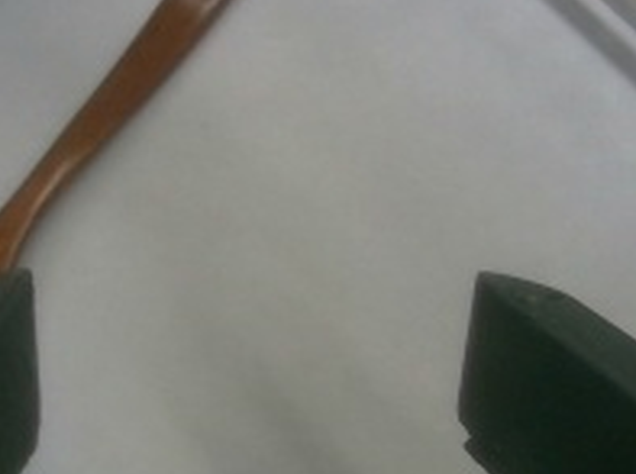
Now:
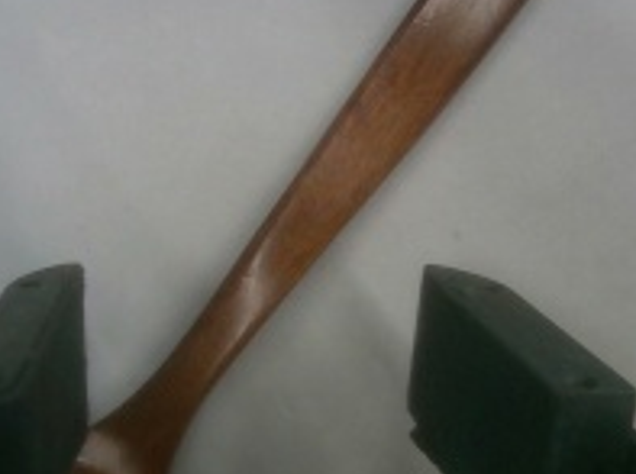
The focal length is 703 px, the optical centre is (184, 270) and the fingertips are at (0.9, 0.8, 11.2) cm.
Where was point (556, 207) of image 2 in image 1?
[269, 105]
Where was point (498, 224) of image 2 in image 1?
[233, 116]
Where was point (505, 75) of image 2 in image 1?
[233, 29]
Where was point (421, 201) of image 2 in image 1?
[179, 107]
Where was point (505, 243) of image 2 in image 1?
[237, 128]
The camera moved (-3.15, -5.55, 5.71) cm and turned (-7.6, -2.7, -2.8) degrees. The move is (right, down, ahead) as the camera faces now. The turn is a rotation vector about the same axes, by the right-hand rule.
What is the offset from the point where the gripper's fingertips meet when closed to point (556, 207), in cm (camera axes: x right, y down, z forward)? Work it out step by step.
In image 1: (269, 105)
Lens distortion: small
Corrected for the turn = (269, 105) rotated by (7.6, 2.7, 2.8) degrees = (318, 7)
Shift in x = 318 - 556 = -238 px
Pixels from centre = 318 - 184 = 134 px
Depth = (focal length * move right - pixels from centre * move ahead) / shift = (703 * (-3.15) - 134 * 5.71) / (-238) = (-2214.45 - 765.14) / (-238) = -2979.59 / (-238) = 12.5 cm
Right of the camera = (x - centre x) * depth / focal length = (556 - 184) * 12.5 / 703 = 6.6 cm
Down from the camera = (y - centre y) * depth / focal length = (207 - 270) * 12.5 / 703 = -1.1 cm
From the fingertips = (right, down, depth) - fingertips = (6.6, -1.1, 12.5) - (0.9, 0.8, 11.2) = (5.7, -1.9, 1.3) cm
Would the fingertips close on that exact spot? no
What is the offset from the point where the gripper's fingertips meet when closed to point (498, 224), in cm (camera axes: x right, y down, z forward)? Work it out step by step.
In image 1: (233, 116)
Lens distortion: small
Corrected for the turn = (233, 116) rotated by (7.6, 2.7, 2.8) degrees = (279, 17)
Shift in x = 279 - 498 = -219 px
Pixels from centre = 279 - 184 = 95 px
Depth = (focal length * move right - pixels from centre * move ahead) / shift = (703 * (-3.15) - 95 * 5.71) / (-219) = (-2214.45 - 542.45) / (-219) = -2756.9 / (-219) = 12.6 cm
Right of the camera = (x - centre x) * depth / focal length = (498 - 184) * 12.6 / 703 = 5.6 cm
Down from the camera = (y - centre y) * depth / focal length = (224 - 270) * 12.6 / 703 = -0.8 cm
From the fingertips = (right, down, depth) - fingertips = (5.6, -0.8, 12.6) - (0.9, 0.8, 11.2) = (4.7, -1.6, 1.4) cm
Would the fingertips close on that exact spot? no
